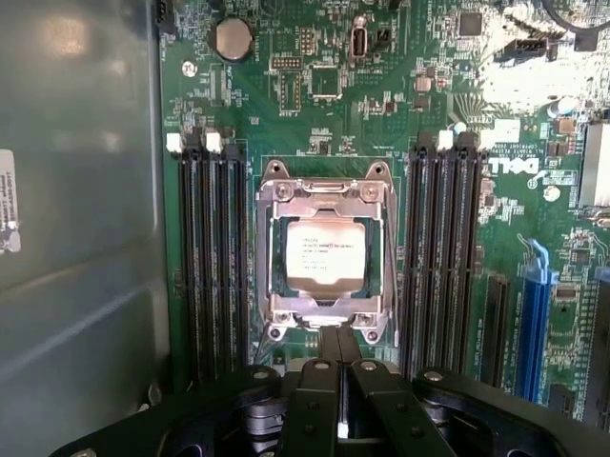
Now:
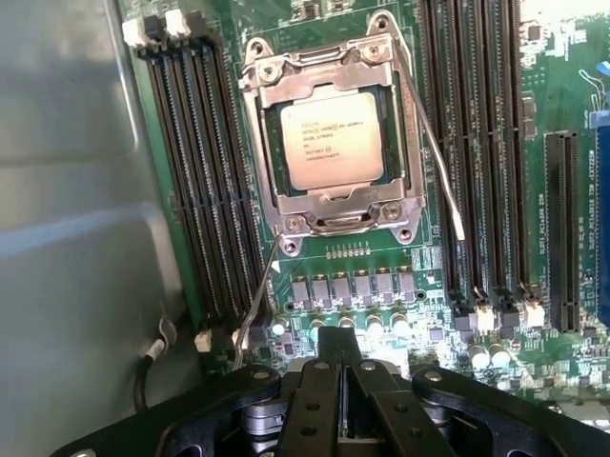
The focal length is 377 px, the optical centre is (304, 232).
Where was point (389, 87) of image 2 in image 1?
[378, 221]
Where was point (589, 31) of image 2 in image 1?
[526, 208]
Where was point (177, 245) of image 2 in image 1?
[173, 316]
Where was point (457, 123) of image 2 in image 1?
[426, 257]
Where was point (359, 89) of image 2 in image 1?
[354, 219]
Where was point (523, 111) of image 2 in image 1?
[475, 256]
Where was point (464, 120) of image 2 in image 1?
[431, 255]
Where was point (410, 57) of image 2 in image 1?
[396, 200]
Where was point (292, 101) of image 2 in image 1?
[298, 217]
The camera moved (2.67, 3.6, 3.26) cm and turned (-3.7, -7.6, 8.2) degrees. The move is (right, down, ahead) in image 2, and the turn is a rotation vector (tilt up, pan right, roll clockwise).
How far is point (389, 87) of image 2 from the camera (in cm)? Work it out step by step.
Match in image 1: (378, 221)
Lens distortion: small
Without the rotation = (378, 221) rotated by (3.7, 7.6, -8.2) degrees = (428, 181)
Parallax in y = 181 - 87 = 94 px
Pixels from centre = 181 - 232 = -51 px
Depth = (focal length * move down - pixels from centre * move ahead) / parallax = (377 * 3.6 - (-51) * 3.26) / 94 = (1357.2 - (-166.26)) / 94 = 1523.46 / 94 = 16.2 cm
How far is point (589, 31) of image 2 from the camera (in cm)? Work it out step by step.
Match in image 1: (526, 208)
Lens distortion: small
Without the rotation = (526, 208) rotated by (3.7, 7.6, -8.2) degrees = (594, 141)
Parallax in y = 141 - 31 = 110 px
Pixels from centre = 141 - 232 = -91 px
Depth = (focal length * move down - pixels from centre * move ahead) / parallax = (377 * 3.6 - (-91) * 3.26) / 110 = (1357.2 - (-296.66)) / 110 = 1653.86 / 110 = 15.0 cm
